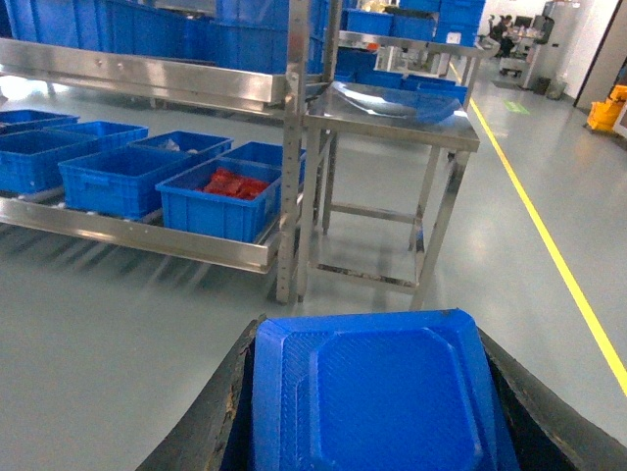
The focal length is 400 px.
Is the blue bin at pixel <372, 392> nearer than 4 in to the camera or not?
yes
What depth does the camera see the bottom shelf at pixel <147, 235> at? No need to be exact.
139 cm
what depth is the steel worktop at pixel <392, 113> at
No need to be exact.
137 cm
